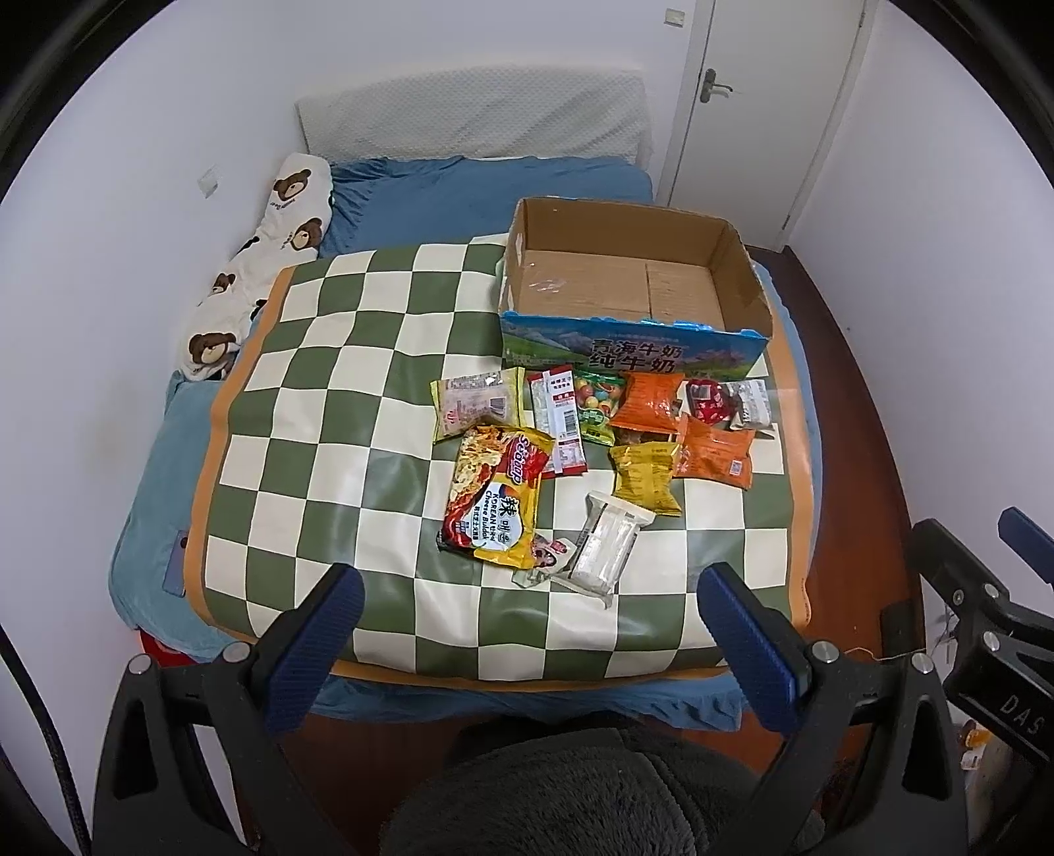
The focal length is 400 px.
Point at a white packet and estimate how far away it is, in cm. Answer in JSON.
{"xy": [607, 544], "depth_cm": 36.4}
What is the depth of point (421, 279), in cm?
51.3
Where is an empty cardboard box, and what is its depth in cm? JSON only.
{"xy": [633, 290], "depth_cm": 51.4}
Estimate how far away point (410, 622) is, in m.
0.346
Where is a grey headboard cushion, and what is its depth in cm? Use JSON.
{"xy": [475, 119], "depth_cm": 114.2}
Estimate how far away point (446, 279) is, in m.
0.514
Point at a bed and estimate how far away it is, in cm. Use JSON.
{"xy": [488, 185], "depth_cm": 122.4}
